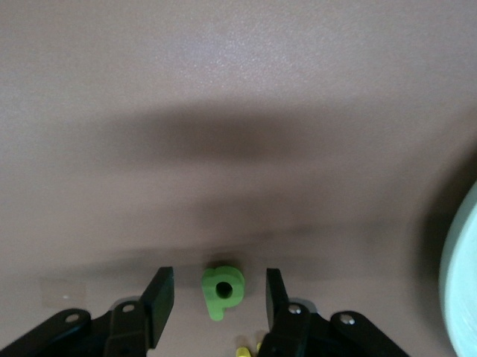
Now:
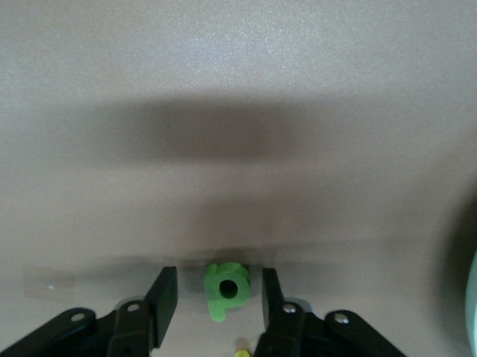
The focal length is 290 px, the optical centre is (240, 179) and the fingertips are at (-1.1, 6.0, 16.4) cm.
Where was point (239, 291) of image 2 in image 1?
[234, 291]
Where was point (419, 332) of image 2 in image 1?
[402, 316]
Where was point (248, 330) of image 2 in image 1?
[247, 328]
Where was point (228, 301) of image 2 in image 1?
[225, 301]
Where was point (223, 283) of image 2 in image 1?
[219, 284]
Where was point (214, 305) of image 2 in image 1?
[212, 305]
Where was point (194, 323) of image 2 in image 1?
[194, 321]
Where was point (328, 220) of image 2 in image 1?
[316, 217]
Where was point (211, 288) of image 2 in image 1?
[208, 290]
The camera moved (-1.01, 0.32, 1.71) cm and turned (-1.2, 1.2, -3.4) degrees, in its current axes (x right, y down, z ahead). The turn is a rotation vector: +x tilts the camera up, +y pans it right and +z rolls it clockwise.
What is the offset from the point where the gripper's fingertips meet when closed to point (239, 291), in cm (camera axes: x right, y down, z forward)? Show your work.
Match in image 1: (234, 291)
Lens distortion: small
Without the rotation = (234, 291) rotated by (1.2, -1.2, 3.4) degrees = (222, 283)
Shift in x = 222 - 239 = -17 px
Pixels from centre = 222 - 240 = -18 px
Depth = (focal length * move right - pixels from centre * move ahead) / shift = (290 * (-1.01) - (-18) * 1.71) / (-17) = (-292.9 - (-30.78)) / (-17) = -262.12 / (-17) = 15.4 cm
Right of the camera = (x - centre x) * depth / focal length = (239 - 240) * 15.4 / 290 = -0.1 cm
Down from the camera = (y - centre y) * depth / focal length = (291 - 179) * 15.4 / 290 = 5.9 cm
From the fingertips = (right, down, depth) - fingertips = (-0.1, 5.9, 15.4) - (-1.1, 6.0, 16.4) = (1.0, -0.1, -1.0) cm
Between the fingers? yes
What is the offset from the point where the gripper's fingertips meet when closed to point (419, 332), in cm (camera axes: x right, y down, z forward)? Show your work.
Match in image 1: (402, 316)
Lens distortion: small
Without the rotation = (402, 316) rotated by (1.2, -1.2, 3.4) degrees = (385, 316)
Shift in x = 385 - 419 = -34 px
Pixels from centre = 385 - 240 = 145 px
Depth = (focal length * move right - pixels from centre * move ahead) / shift = (290 * (-1.01) - 145 * 1.71) / (-34) = (-292.9 - 247.95) / (-34) = -540.85 / (-34) = 15.9 cm
Right of the camera ≈ 10.0 cm
Down from the camera ≈ 8.5 cm
From the fingertips = (right, down, depth) - fingertips = (10.0, 8.5, 15.9) - (-1.1, 6.0, 16.4) = (11.1, 2.5, -0.5) cm
Between the fingers? no
